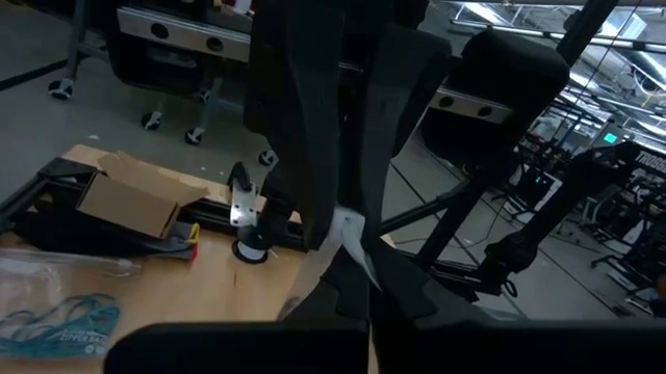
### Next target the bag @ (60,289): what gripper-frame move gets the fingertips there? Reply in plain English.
About 33.4 cm to the left, 18.9 cm down and 23.1 cm forward.

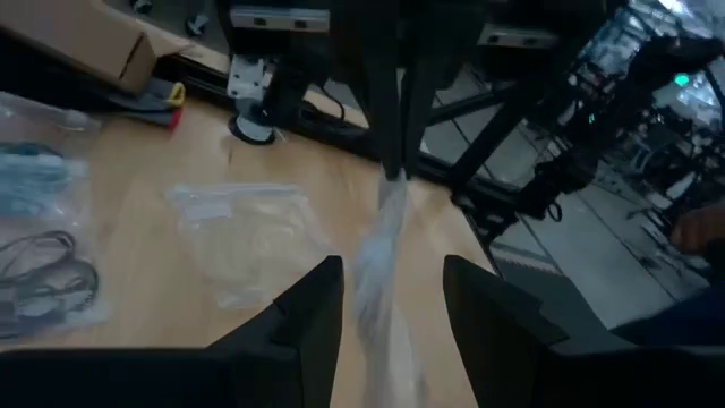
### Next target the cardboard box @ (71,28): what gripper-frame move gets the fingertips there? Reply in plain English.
About 27.2 cm to the left, 9.4 cm up and 26.1 cm forward.

